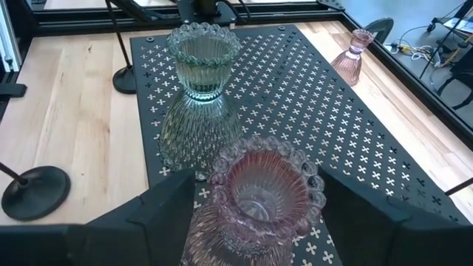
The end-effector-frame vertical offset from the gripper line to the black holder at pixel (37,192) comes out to 10.6 centimeters down.
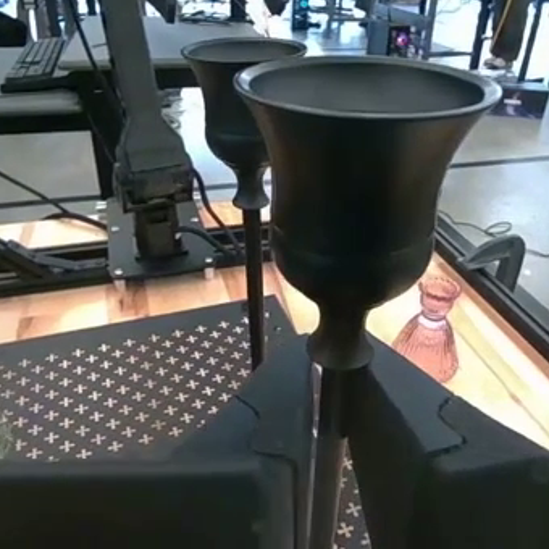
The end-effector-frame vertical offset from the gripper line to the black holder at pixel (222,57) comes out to 5.7 centimeters up.
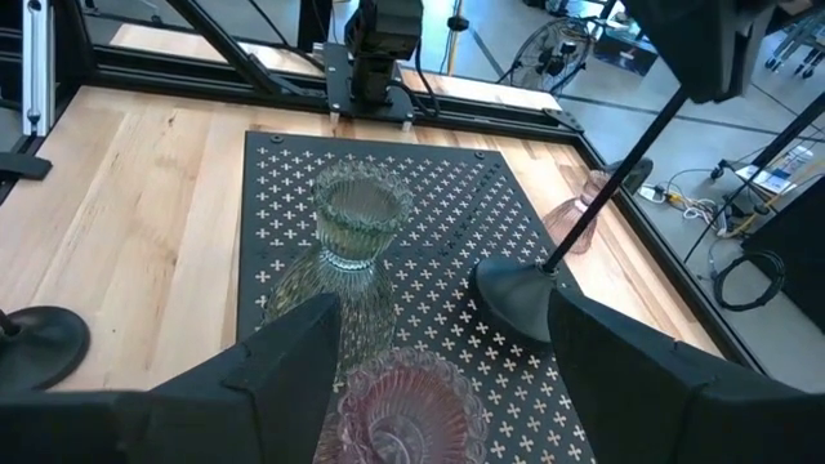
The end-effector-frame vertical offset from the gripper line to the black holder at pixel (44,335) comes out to 11.4 centimeters down.
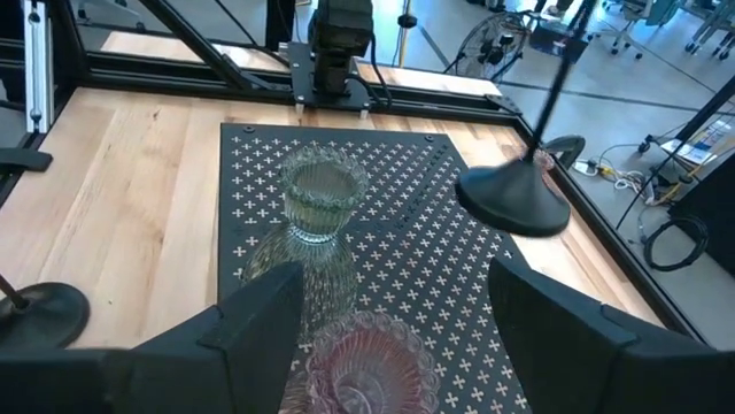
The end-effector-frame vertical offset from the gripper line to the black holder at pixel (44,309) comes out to 12.2 centimeters down.
